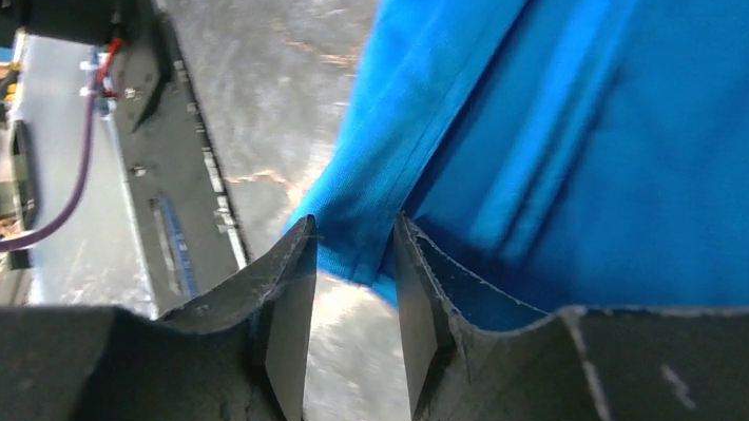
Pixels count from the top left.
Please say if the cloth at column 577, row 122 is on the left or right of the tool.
Should be right.
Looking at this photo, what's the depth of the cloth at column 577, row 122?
Looks like 12.0 centimeters.
